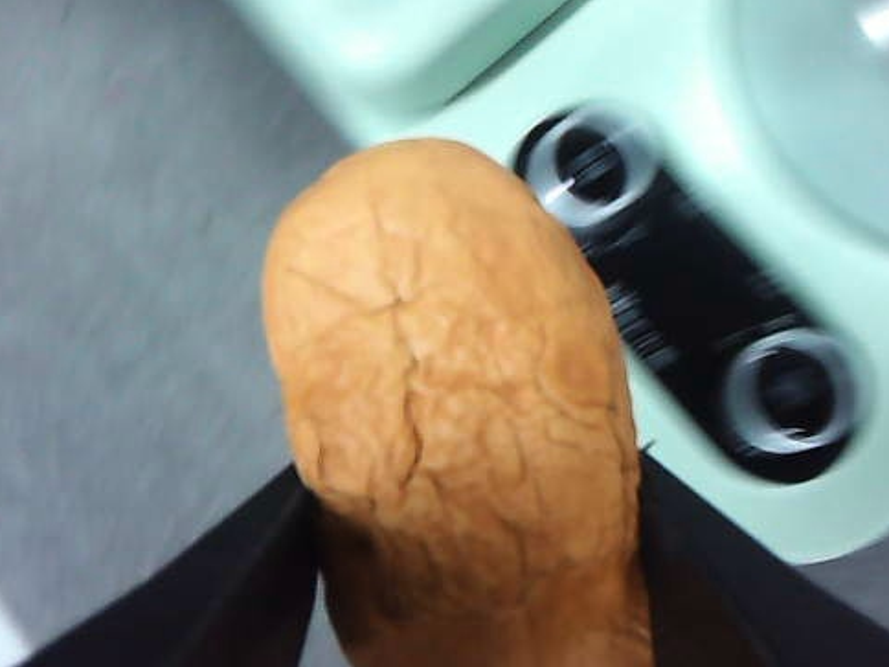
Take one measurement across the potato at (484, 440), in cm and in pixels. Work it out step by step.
Actual size ≈ 4.5 cm
Edge pixels: (301, 480), (633, 408)
Apparent size = √((633 − 301)² + (480 − 408)²) = 340 px
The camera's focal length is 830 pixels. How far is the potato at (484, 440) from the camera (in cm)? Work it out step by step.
Distance = focal length × actual size ÷ apparent size = 830 × 4.5 ÷ 340 = 11.0 cm
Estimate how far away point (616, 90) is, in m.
0.27
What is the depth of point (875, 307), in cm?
25.1
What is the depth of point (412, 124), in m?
0.27
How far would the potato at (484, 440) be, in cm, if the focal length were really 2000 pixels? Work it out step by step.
Distance = focal length × actual size ÷ apparent size = 2000 × 4.5 ÷ 340 = 26.5 cm
